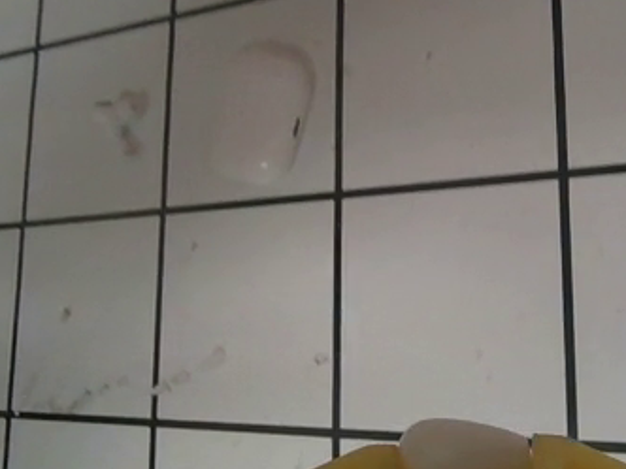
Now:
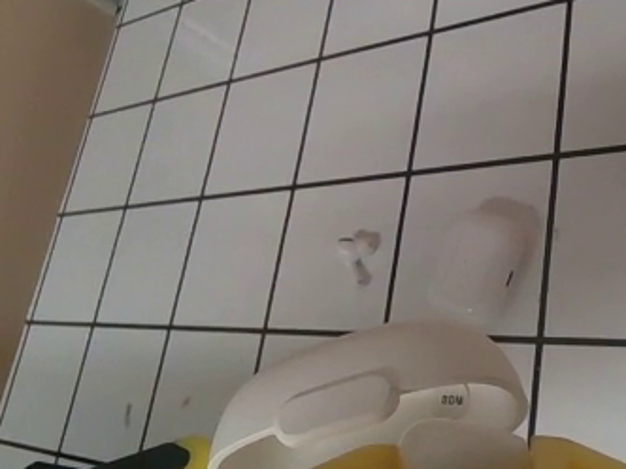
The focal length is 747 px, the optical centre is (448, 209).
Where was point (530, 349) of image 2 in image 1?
[329, 206]
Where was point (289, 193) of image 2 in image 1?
[32, 56]
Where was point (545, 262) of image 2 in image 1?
[338, 105]
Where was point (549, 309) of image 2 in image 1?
[346, 159]
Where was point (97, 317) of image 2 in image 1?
out of view
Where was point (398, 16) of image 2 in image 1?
out of view
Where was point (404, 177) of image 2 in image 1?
[168, 23]
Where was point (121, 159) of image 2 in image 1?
out of view
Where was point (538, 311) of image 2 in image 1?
[334, 163]
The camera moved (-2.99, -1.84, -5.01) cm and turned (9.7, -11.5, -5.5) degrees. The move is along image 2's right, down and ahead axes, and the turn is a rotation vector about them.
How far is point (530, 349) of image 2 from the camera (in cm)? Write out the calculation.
Same point in image 1: (329, 206)
Lens distortion: small
With the camera's turn undone = (329, 206) rotated by (-9.7, 11.5, 5.5) degrees = (474, 329)
Disparity in x = 474 - 530 = -56 px
Pixels from centre = 474 - 448 = 26 px
Depth = (focal length * move right - pixels from centre * move ahead) / disparity = (747 * (-2.99) - 26 * (-5.01)) / (-56) = (-2233.53 - (-130.26)) / (-56) = -2103.27 / (-56) = 37.6 cm
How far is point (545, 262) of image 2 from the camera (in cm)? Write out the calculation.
Same point in image 1: (338, 105)
Lens distortion: small
With the camera's turn undone = (338, 105) rotated by (-9.7, 11.5, 5.5) degrees = (493, 230)
Disparity in x = 493 - 545 = -52 px
Pixels from centre = 493 - 448 = 45 px
Depth = (focal length * move right - pixels from centre * move ahead) / disparity = (747 * (-2.99) - 45 * (-5.01)) / (-52) = (-2233.53 - (-225.45)) / (-52) = -2008.08 / (-52) = 38.6 cm
